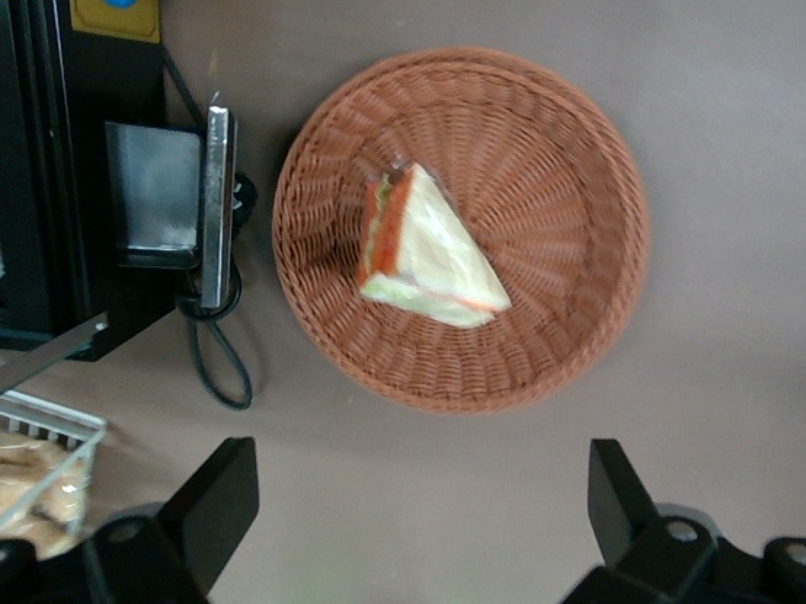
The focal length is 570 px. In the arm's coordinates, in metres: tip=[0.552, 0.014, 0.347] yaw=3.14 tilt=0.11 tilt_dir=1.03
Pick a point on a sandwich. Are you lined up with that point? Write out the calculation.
Sandwich: at (429, 256)
Spot straight below the gripper: (474, 227)
Error right in the image ≈ -0.028 m
Error up in the image ≈ -0.006 m
Image right, in the arm's axes = (cos(yaw), sin(yaw)) = (cos(3.14), sin(3.14)) = (-1.000, 0.002)
Image up, in the arm's axes = (-sin(yaw), cos(yaw)) = (-0.002, -1.000)
Move = error right × image right + error up × image up = -0.028 × (-1.000, 0.002) + (-0.006) × (-0.002, -1.000) = (0.028, 0.006) m
New position = tip + move = (0.552, 0.014) + (0.028, 0.006) = (0.580, 0.020) m
Distance to move = √(0.028² + 0.006²) = 0.029 m
Lined up (within 0.02 m)? 0.029 ≥ 0.02, so no
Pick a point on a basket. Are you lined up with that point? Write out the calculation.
Basket: at (568, 200)
Spot straight below the gripper: (474, 227)
Error right in the image ≈ 0.077 m
Error up in the image ≈ 0.022 m
Image right, in the arm's axes = (cos(yaw), sin(yaw)) = (cos(3.14), sin(3.14)) = (-1.000, 0.002)
Image up, in the arm's axes = (-sin(yaw), cos(yaw)) = (-0.002, -1.000)
Move = error right × image right + error up × image up = 0.077 × (-1.000, 0.002) + 0.022 × (-0.002, -1.000) = (-0.077, -0.022) m
New position = tip + move = (0.552, 0.014) + (-0.077, -0.022) = (0.475, -0.008) m
Distance to move = √((-0.077)² + (-0.022)²) = 0.080 m
Lined up (within 0.02 m)? 0.080 ≥ 0.02, so no
